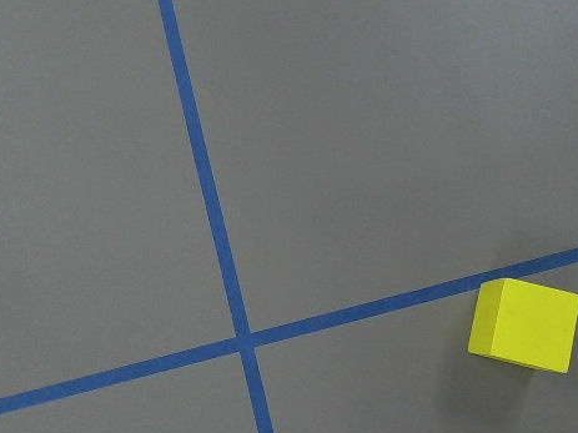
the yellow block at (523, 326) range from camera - 35.6 cm
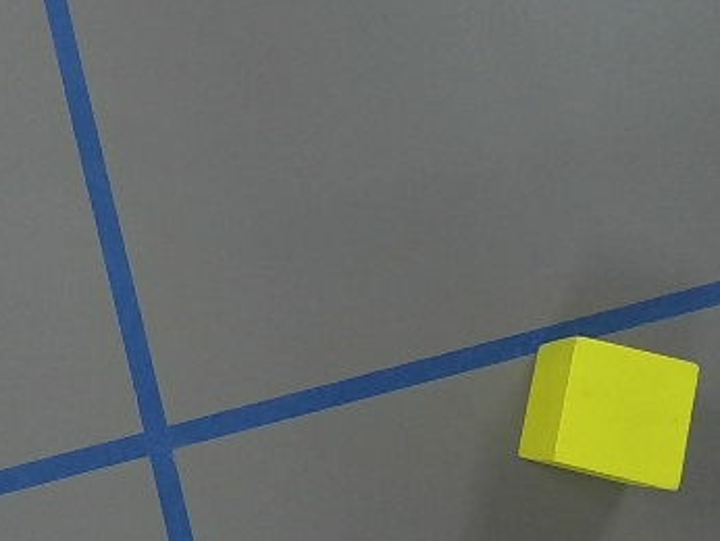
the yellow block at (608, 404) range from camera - 36.8 cm
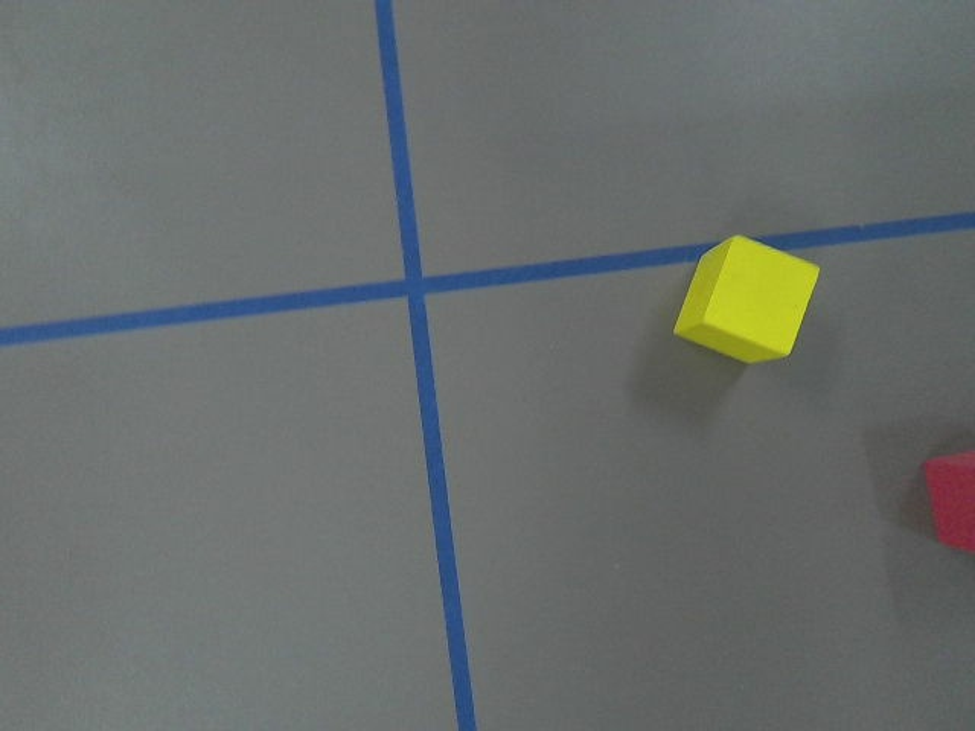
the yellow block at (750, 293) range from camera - 36.5 cm
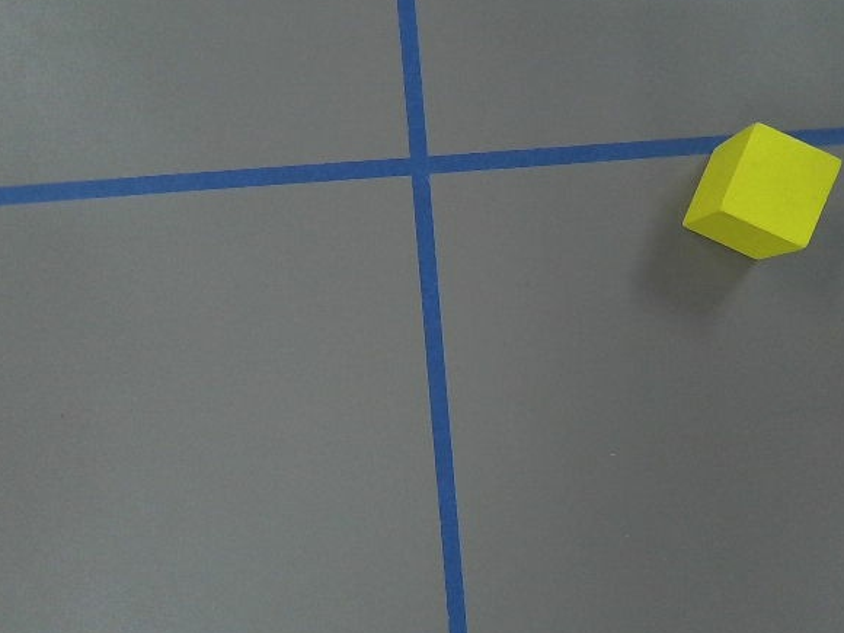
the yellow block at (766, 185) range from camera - 33.8 cm
